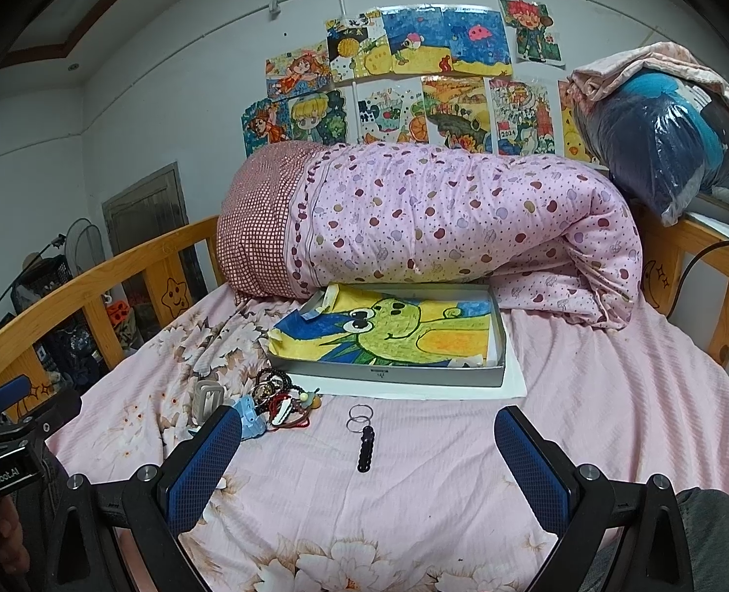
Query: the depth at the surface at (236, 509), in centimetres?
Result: 22.3 cm
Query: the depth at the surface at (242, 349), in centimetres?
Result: 51.5 cm
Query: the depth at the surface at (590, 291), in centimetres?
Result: 42.9 cm
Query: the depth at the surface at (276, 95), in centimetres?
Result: 108.3 cm
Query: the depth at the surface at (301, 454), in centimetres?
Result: 29.2 cm
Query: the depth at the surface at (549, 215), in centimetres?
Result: 39.8 cm
